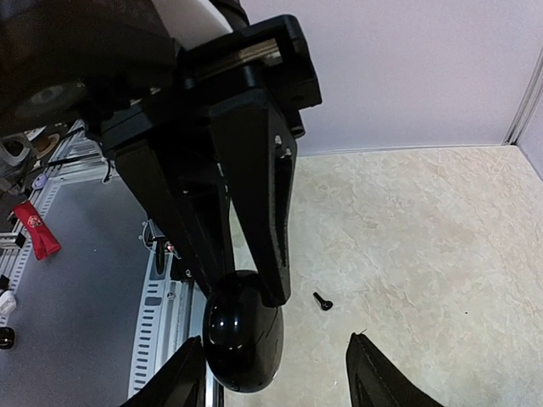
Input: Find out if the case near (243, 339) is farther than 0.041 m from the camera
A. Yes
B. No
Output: A
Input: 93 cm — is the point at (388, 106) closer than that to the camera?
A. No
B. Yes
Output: B
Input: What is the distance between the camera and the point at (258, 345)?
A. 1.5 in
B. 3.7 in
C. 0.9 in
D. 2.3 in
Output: B
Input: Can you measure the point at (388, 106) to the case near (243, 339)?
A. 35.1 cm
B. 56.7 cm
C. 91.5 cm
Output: B
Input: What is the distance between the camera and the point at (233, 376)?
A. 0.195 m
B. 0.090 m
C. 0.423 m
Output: B
